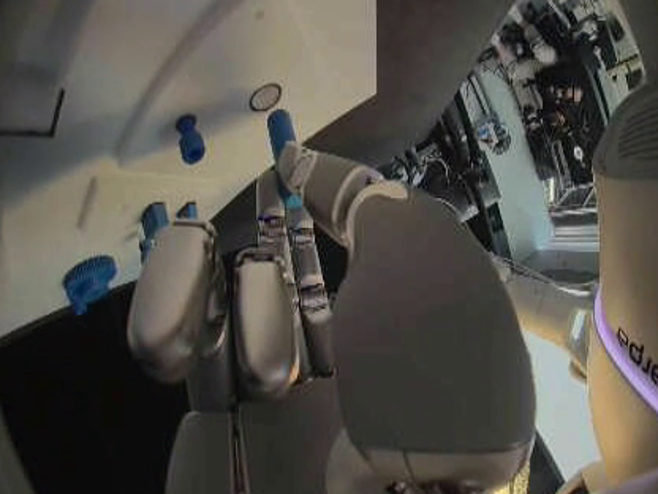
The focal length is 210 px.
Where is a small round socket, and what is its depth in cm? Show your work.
Location: (263, 95)
Opposite edges: (253, 110), (279, 84)
Size in pixels = sqrt((279 - 253)^2 + (110 - 84)^2) = 37 px
Real size ≈ 2.2 cm
Distance from the camera = focal length * real size / size in pixels = 210 * 2.2 / 37 = 12.5 cm
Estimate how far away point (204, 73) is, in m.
0.075
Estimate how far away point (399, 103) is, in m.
0.264
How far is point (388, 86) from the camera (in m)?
0.203
